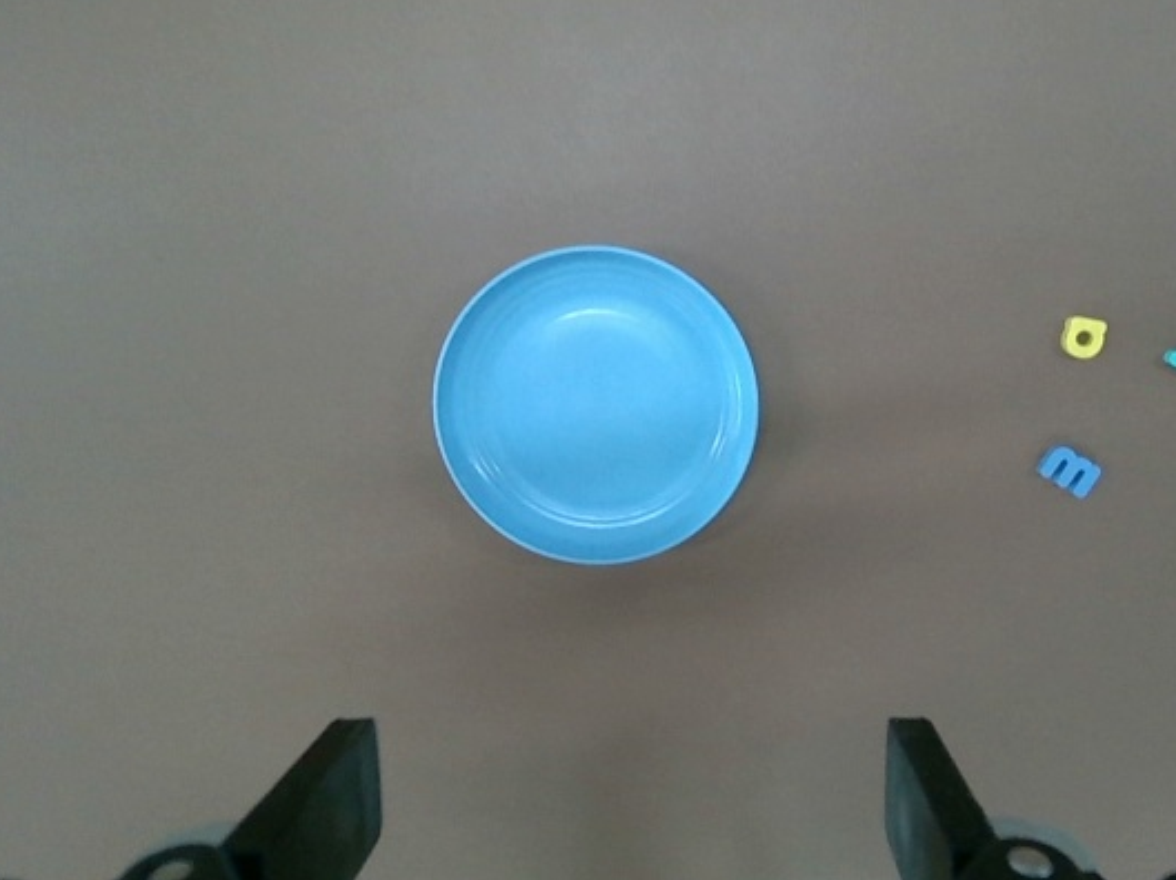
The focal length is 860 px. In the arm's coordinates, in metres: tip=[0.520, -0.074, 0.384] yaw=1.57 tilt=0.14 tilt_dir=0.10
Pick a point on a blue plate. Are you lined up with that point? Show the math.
Blue plate: at (596, 407)
Where the gripper would land: (663, 372)
Error right in the picture ≈ -0.042 m
Error up in the picture ≈ -0.021 m
Picture right, in the arm's axes = (cos(yaw), sin(yaw)) = (cos(1.57), sin(1.57)) = (0.001, 1.000)
Picture up, in the arm's axes = (-sin(yaw), cos(yaw)) = (-1.000, 0.001)
Move = error right * picture right + error up * picture up = -0.042 * (0.001, 1.000) + (-0.021) * (-1.000, 0.001) = (0.021, -0.042) m
New position = tip + move = (0.520, -0.074) + (0.021, -0.042) = (0.541, -0.116) m
Length of the move = sqrt(0.021^2 + (-0.042)^2) = 0.047 m
Lined up (within 0.02 m)? 0.047 >= 0.02, so no
